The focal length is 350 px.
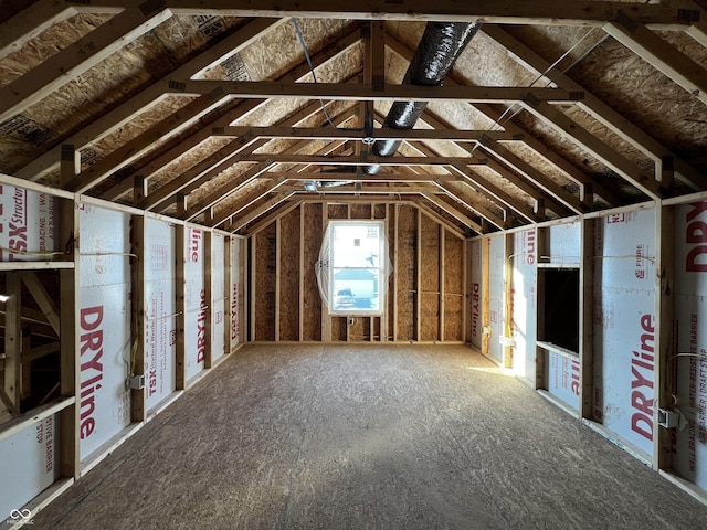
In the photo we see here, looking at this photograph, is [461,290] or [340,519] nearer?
[340,519]

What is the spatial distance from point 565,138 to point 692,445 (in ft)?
8.38

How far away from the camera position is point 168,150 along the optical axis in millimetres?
3254

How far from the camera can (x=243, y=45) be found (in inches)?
93.3

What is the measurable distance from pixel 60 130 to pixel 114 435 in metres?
2.49

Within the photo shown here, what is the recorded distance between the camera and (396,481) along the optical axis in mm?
2508

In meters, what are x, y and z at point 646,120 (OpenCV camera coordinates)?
(2.12, -1.04, 2.56)

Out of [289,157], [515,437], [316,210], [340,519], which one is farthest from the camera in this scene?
[316,210]

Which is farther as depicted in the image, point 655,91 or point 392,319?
point 392,319

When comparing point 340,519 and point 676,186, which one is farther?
point 676,186

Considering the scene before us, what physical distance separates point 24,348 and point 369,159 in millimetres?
3708

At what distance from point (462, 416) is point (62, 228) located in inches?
149

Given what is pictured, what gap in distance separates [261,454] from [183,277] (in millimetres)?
2377

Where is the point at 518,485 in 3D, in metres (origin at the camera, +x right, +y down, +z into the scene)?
(1.16, 1.54, 2.48)

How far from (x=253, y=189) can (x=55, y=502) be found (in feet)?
14.2

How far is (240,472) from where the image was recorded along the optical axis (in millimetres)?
2625

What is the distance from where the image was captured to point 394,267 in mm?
7035

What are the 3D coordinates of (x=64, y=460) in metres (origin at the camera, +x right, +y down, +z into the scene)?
(-2.02, 1.37, 2.48)

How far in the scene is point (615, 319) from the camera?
3.27 meters

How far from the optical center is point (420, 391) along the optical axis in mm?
4309

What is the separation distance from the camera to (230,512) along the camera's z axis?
2.20 metres

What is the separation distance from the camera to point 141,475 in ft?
8.51

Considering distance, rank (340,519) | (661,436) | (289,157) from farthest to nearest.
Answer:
(289,157), (661,436), (340,519)
